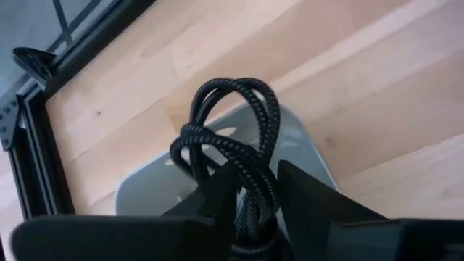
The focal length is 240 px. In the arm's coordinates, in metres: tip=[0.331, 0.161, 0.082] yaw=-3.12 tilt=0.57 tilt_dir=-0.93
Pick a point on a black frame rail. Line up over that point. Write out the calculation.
Black frame rail: at (26, 131)
Where the gripper would land: (255, 174)
Offset right in the image ≈ -0.381 m
Offset up in the image ≈ 0.049 m
Image right, in the arm's axes = (cos(yaw), sin(yaw)) = (cos(-3.12), sin(-3.12)) = (-1.000, -0.022)
Image up, in the arm's axes = (-sin(yaw), cos(yaw)) = (0.022, -1.000)
Move = offset right · image right + offset up · image up = -0.381 · (-1.000, -0.022) + 0.049 · (0.022, -1.000) = (0.382, -0.041) m
New position = tip + move = (0.331, 0.161) + (0.382, -0.041) = (0.713, 0.120) m
Length of the move = √(0.382² + (-0.041)²) = 0.384 m
Lined up to begin with (within 0.02 m)? 0.384 ≥ 0.02, so no
